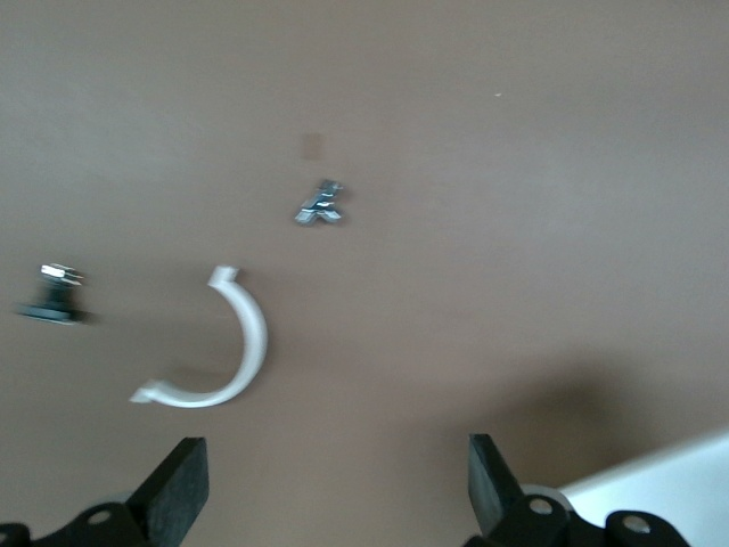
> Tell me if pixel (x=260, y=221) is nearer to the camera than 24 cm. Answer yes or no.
no
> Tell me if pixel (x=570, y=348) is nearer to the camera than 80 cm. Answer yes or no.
yes
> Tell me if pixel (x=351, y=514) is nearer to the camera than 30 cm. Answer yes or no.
no
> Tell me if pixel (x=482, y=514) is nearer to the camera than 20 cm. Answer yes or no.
yes
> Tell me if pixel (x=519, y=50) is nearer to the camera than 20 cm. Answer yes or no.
no
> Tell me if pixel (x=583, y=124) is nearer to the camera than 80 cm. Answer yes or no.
yes
